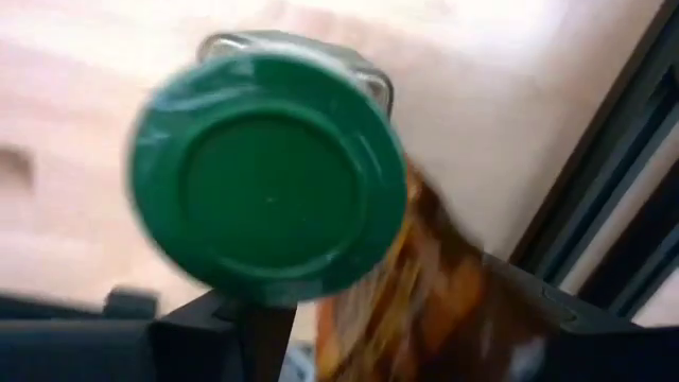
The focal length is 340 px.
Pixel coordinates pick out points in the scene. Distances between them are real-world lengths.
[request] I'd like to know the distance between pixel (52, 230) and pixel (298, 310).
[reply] 13.8 cm
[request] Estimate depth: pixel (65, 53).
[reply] 14.1 cm
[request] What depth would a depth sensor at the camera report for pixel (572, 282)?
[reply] 18.8 cm
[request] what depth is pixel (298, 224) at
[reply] 6.1 cm
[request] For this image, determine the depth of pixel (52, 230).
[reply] 17.7 cm
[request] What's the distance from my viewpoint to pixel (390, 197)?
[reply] 6.1 cm
